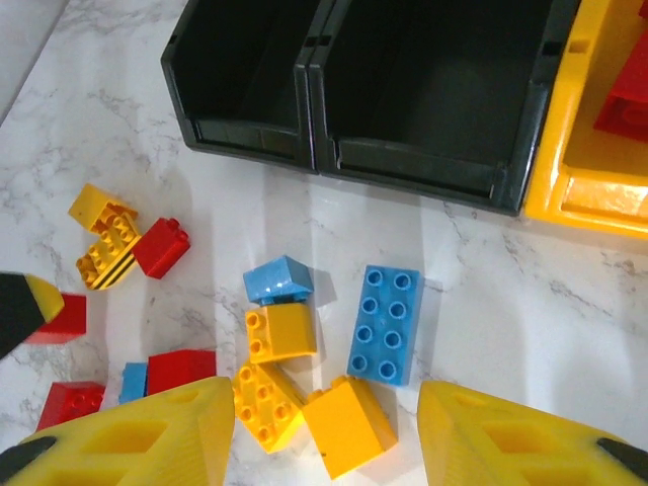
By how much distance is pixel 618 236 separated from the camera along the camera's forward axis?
205 millimetres

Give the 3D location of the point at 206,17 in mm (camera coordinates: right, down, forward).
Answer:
(-84, -163, 281)

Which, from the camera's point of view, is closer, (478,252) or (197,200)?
(478,252)

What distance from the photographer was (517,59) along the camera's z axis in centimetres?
25.1

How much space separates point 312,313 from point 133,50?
366mm

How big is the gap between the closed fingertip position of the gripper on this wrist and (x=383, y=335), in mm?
131

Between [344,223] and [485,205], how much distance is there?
0.310ft

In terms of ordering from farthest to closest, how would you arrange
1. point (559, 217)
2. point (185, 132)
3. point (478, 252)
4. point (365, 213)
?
point (185, 132), point (365, 213), point (478, 252), point (559, 217)

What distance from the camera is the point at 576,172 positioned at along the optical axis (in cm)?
17.7

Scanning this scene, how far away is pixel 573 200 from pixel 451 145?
0.09 m

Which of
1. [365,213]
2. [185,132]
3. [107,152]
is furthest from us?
[107,152]

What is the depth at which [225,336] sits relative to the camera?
281 mm

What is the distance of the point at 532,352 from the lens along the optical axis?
206 millimetres

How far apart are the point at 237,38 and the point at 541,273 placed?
0.27m

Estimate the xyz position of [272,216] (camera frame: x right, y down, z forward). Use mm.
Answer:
(-37, -22, 294)

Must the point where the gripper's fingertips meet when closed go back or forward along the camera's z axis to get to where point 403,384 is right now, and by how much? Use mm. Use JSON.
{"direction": "forward", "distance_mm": 119}

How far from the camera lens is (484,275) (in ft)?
0.74

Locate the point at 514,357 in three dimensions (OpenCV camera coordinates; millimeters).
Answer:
(101, 59, 208)

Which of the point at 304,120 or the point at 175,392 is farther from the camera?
the point at 304,120

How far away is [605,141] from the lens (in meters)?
0.22

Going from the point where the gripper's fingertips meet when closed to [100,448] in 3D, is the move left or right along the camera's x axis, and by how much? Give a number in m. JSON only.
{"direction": "left", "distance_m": 0.038}

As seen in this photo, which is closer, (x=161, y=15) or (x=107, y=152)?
(x=107, y=152)

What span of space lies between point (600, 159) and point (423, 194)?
9.7 centimetres

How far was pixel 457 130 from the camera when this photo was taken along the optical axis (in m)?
0.25

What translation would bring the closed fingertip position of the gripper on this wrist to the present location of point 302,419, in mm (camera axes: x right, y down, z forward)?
(-13, 67, 144)

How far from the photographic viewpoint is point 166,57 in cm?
26.8

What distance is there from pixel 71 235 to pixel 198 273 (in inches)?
6.59
